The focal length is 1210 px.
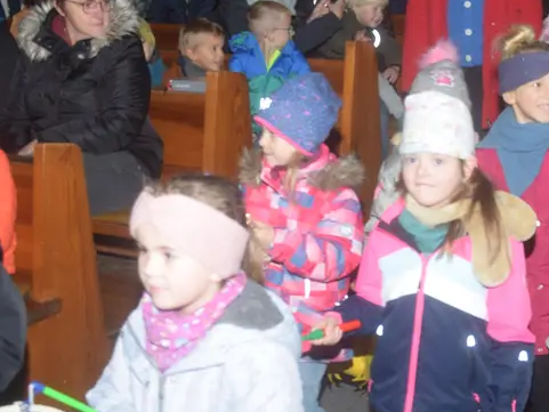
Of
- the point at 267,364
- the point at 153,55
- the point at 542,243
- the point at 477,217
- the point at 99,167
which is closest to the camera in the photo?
the point at 267,364

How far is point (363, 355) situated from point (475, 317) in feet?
5.05

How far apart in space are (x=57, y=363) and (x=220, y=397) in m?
1.98

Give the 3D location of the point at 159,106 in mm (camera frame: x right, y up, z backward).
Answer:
(-536, 462, -5672)

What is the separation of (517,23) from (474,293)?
261cm

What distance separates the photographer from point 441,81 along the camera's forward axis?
3.49 metres

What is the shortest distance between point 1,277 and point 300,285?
1.18 metres

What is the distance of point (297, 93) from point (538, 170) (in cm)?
81

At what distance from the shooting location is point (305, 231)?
12.0 feet

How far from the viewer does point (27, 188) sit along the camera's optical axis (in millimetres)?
4442

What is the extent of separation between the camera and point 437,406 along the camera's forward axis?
3.08 metres

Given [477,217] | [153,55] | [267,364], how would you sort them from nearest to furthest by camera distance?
[267,364] → [477,217] → [153,55]

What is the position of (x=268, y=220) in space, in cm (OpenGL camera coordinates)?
(-2, -5, -370)

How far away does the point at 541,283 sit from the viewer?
377 cm

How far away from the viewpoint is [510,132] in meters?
3.91

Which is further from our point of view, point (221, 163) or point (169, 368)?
point (221, 163)

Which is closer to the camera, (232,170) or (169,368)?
(169,368)

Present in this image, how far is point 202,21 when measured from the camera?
6532 millimetres

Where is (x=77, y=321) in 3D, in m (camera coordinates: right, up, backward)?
(-0.71, -0.41, -4.35)

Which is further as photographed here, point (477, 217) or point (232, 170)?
point (232, 170)

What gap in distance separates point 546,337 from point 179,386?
1.64m

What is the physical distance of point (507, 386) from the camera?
3.08 m

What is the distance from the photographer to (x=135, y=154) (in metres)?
5.17
